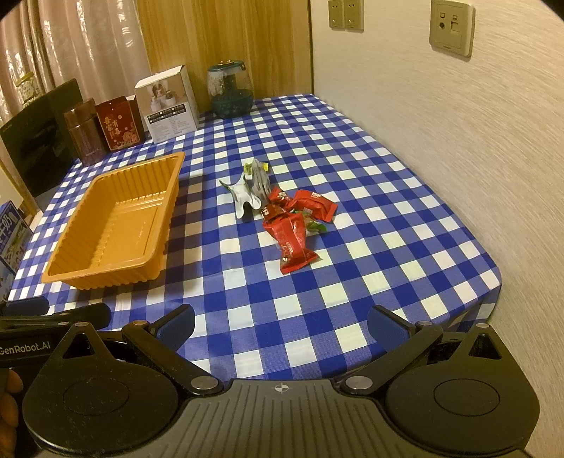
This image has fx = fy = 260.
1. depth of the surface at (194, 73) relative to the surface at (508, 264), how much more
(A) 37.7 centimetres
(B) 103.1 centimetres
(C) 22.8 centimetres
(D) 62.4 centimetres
(A)
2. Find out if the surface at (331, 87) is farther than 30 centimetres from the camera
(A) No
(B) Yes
(B)
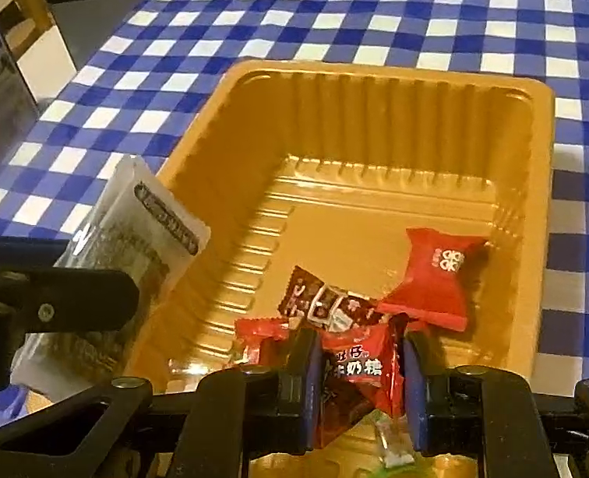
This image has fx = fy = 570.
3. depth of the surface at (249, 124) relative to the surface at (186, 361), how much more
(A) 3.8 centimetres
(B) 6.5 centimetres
(B)
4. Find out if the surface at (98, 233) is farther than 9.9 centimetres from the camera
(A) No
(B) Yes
(B)
